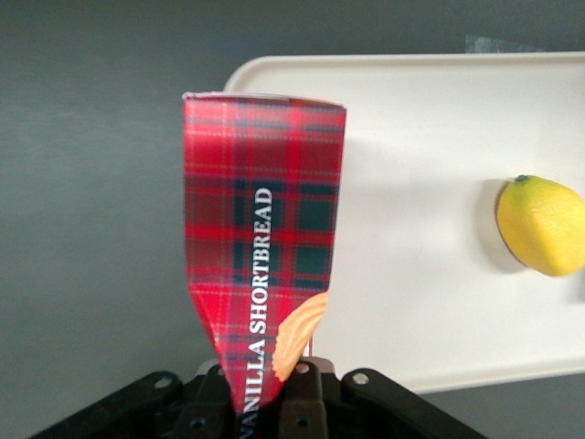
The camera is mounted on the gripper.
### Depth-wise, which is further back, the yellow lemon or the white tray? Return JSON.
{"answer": "white tray"}

